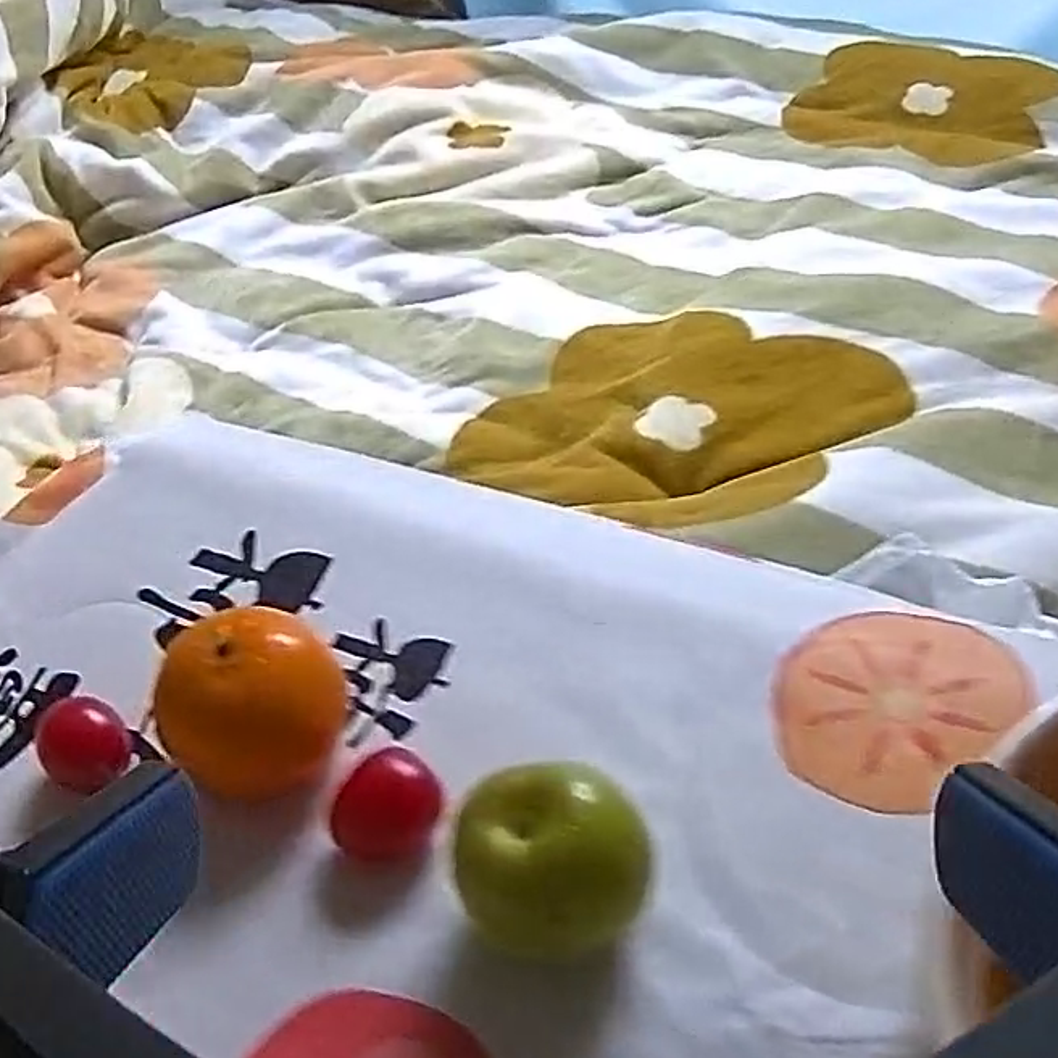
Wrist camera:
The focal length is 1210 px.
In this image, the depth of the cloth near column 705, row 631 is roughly 397 mm.
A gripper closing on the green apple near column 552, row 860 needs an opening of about 52 mm.
